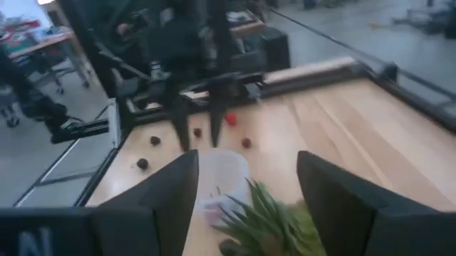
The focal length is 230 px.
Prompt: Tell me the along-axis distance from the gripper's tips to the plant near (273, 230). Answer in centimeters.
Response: 7.7 cm.

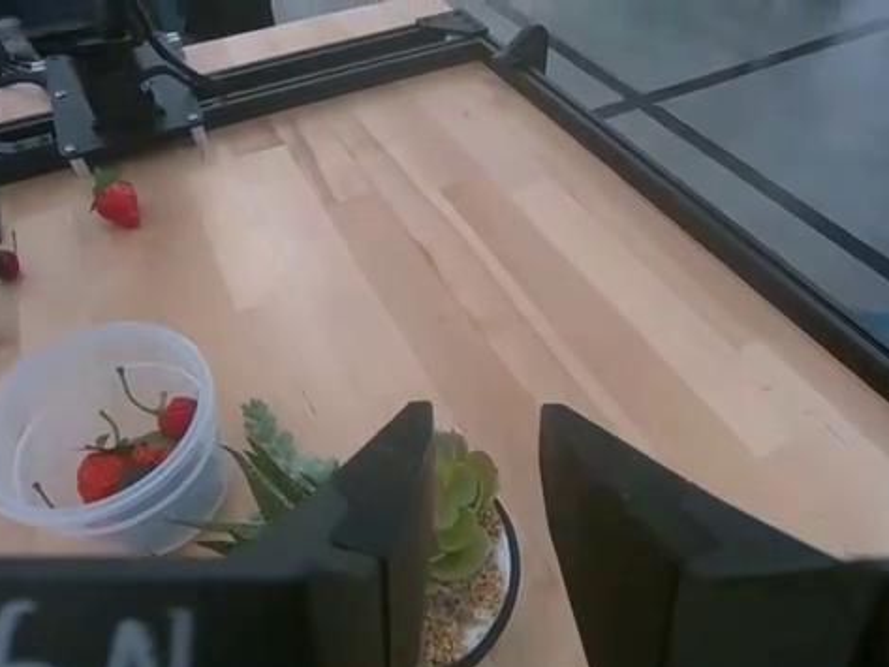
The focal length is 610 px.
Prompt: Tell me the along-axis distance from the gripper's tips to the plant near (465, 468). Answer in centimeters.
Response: 12.8 cm.

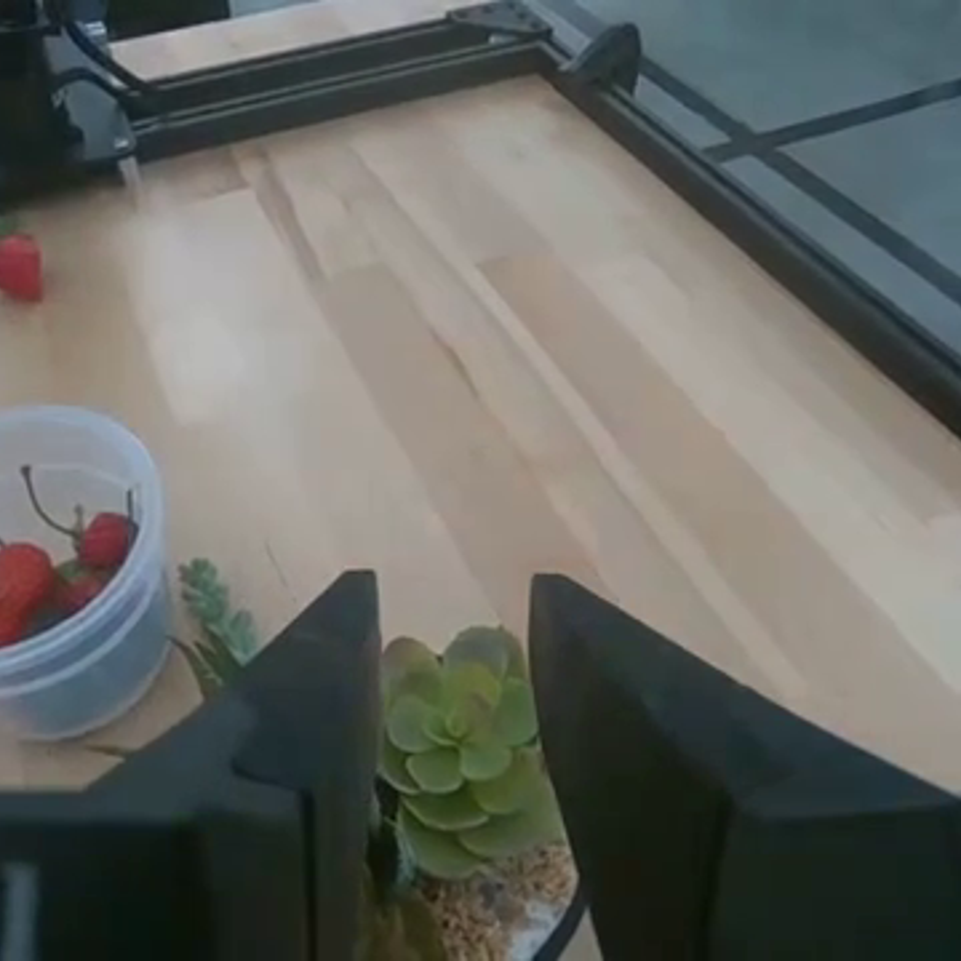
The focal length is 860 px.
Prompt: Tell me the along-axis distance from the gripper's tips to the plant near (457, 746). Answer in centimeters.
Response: 9.8 cm.

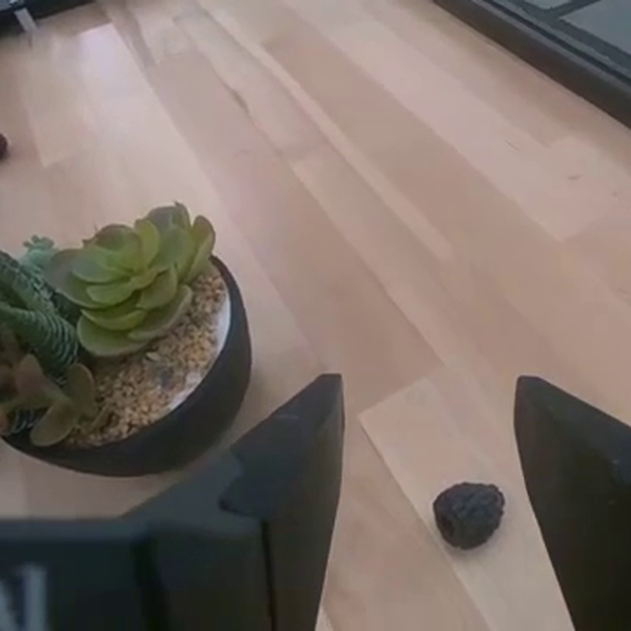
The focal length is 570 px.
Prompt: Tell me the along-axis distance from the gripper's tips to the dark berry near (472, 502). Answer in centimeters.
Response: 7.8 cm.

